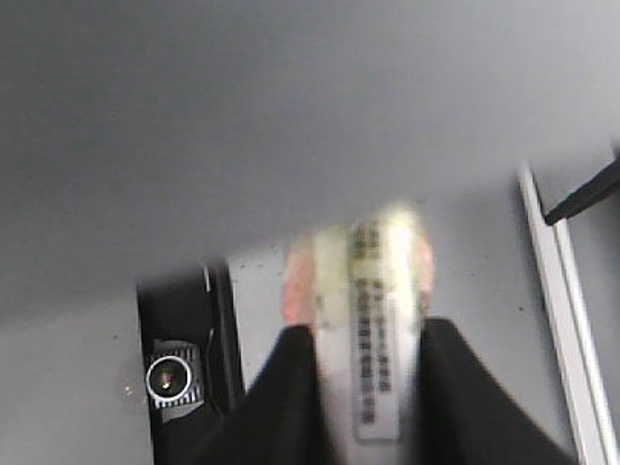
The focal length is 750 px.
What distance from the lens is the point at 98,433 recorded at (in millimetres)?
787

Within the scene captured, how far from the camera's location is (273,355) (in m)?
0.10

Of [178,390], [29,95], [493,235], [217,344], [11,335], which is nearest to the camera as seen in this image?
[29,95]

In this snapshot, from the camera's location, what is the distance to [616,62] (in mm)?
65

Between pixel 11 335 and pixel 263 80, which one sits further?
pixel 11 335

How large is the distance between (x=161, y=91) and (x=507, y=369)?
1.06m

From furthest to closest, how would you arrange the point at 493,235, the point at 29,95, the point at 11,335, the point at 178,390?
the point at 493,235, the point at 178,390, the point at 11,335, the point at 29,95

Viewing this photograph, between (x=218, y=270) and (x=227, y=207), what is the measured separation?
99.5cm

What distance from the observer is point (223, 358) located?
1015mm

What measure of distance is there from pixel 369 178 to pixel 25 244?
1.26 inches

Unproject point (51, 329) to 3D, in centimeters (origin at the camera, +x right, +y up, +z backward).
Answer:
(-24.0, -8.9, -73.8)

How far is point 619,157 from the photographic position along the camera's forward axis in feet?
1.55

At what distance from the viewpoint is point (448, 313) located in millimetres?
1081

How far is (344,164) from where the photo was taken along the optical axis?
7.1 centimetres

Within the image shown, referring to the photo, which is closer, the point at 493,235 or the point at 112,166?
the point at 112,166

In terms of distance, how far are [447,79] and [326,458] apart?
0.05m

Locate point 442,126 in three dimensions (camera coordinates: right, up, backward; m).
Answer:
(0.012, 0.010, -0.069)

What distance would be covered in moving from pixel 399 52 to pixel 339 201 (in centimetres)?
2.1

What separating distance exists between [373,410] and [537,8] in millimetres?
56

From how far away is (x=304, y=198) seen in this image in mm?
77

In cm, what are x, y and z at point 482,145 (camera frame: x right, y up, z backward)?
(1.6, 0.8, -7.0)

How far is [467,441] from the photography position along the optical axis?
82 mm

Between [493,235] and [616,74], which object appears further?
[493,235]
